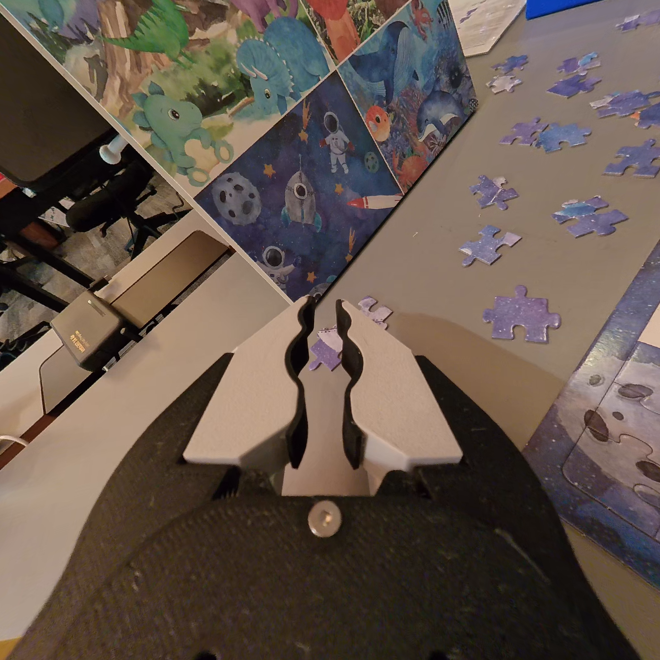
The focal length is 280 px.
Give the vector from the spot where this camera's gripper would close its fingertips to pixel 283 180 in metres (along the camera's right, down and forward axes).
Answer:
(-0.034, -0.092, 0.045)

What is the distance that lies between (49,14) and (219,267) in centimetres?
20.8

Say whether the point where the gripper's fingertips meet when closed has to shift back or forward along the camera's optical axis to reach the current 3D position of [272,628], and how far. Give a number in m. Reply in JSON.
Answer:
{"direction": "back", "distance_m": 0.114}

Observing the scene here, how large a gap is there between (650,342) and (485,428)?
138 mm

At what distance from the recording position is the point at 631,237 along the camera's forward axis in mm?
169

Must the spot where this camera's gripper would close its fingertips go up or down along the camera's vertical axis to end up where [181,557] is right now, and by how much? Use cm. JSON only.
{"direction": "down", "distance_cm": 5.2}

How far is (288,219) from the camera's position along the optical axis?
0.668 feet

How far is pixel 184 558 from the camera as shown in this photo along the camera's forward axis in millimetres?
45

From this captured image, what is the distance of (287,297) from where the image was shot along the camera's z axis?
0.214m

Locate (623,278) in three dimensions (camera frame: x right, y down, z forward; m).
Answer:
(0.168, -0.029, 0.159)

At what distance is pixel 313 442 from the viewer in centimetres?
17.1

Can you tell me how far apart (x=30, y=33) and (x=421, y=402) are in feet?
0.752

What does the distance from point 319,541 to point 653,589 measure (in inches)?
5.54

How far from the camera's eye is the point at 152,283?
0.350 m

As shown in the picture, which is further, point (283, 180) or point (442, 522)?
point (283, 180)

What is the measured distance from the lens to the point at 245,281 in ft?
0.933

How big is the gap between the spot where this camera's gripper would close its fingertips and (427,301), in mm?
82

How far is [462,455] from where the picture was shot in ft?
0.213

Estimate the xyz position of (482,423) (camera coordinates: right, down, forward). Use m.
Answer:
(0.040, 0.025, 0.073)

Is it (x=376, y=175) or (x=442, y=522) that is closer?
(x=442, y=522)

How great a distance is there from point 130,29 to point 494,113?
315 millimetres

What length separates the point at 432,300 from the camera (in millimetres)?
195

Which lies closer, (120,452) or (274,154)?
(274,154)

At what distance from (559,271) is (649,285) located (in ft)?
0.132

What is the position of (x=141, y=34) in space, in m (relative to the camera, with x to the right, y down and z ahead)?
(-0.099, -0.155, 0.146)

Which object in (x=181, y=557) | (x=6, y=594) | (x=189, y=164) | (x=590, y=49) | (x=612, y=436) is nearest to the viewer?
(x=181, y=557)

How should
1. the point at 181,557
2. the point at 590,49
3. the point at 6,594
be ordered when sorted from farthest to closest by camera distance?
the point at 590,49 → the point at 6,594 → the point at 181,557
